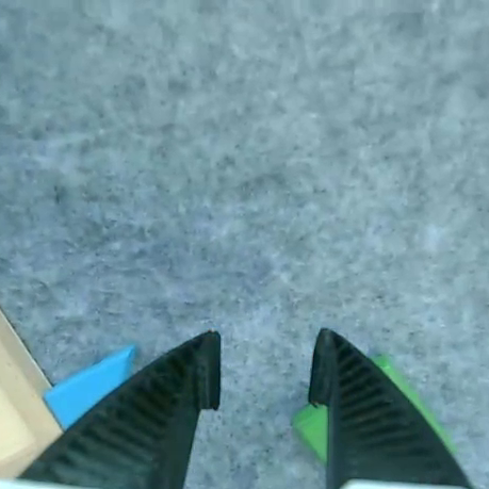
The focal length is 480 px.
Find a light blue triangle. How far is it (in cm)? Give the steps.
Location: (78, 393)
Opposite edges: (52, 412), (132, 361)
Span in the image = sqrt((132 - 52)**2 + (412 - 361)**2) = 95 px
Actual span ~ 3.0 cm
Distance = focal length * actual span / span in the image = 480 * 3.0 / 95 = 15.2 cm
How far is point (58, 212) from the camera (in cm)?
15.1
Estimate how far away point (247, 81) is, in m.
0.138
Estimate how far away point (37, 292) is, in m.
0.156
